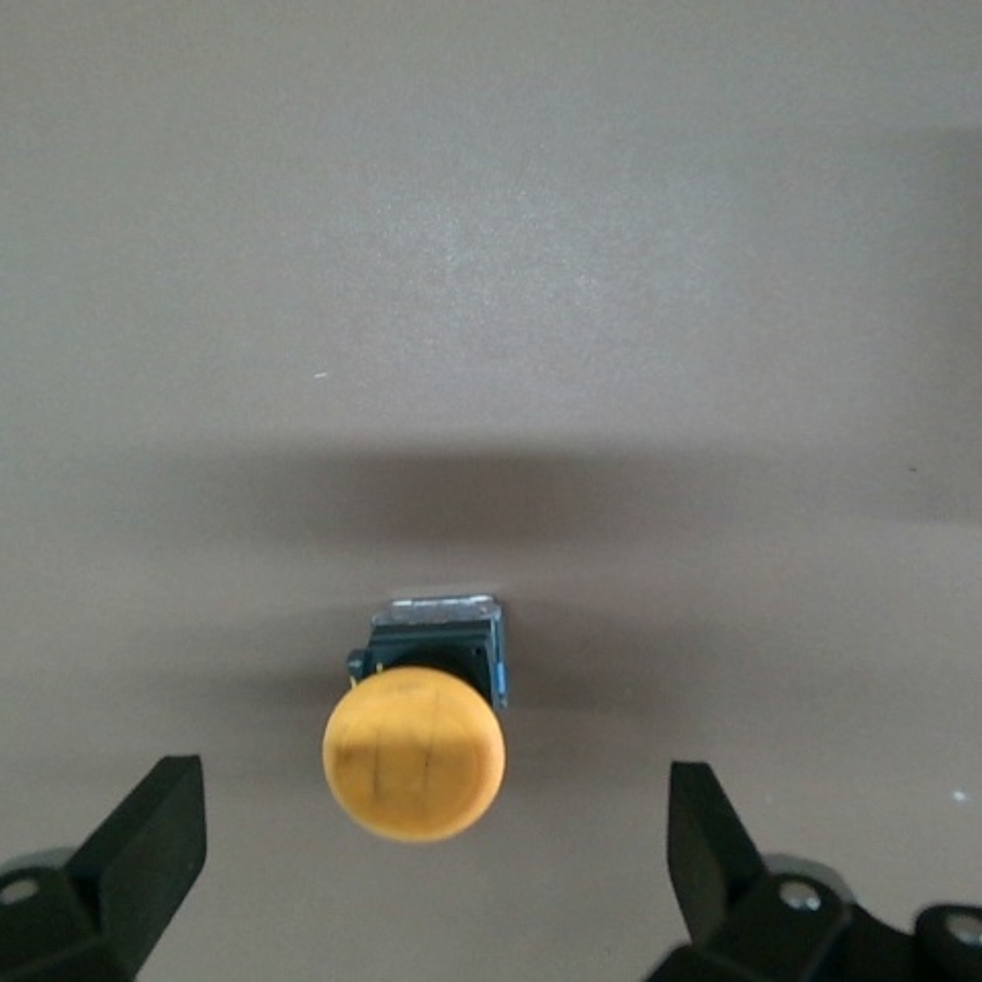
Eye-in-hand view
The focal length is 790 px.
Question: I need the distance from the fingertips to the yellow button near 412,741.
Answer: 1.1 cm

